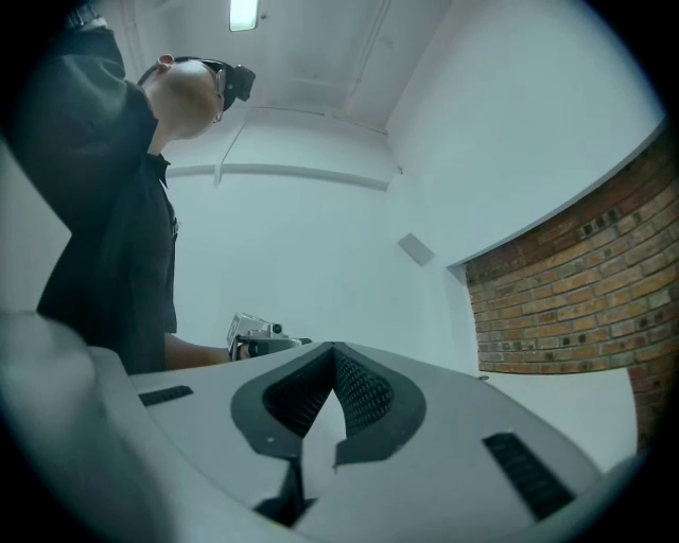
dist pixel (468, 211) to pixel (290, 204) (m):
1.02
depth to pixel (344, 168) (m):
1.09
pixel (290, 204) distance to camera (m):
0.93
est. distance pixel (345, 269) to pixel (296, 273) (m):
0.26
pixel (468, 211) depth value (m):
0.69
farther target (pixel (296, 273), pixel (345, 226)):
pixel (345, 226)
